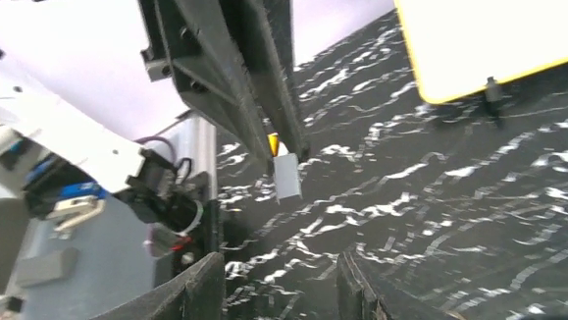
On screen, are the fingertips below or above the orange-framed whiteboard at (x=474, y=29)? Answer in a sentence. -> The fingertips appear below the orange-framed whiteboard at (x=474, y=29) in the picture.
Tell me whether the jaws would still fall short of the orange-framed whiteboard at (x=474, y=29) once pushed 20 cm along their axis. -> yes
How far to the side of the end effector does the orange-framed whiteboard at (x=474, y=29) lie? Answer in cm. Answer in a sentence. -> Taken left-right from the claw, the orange-framed whiteboard at (x=474, y=29) is located 22.2 cm to the right.
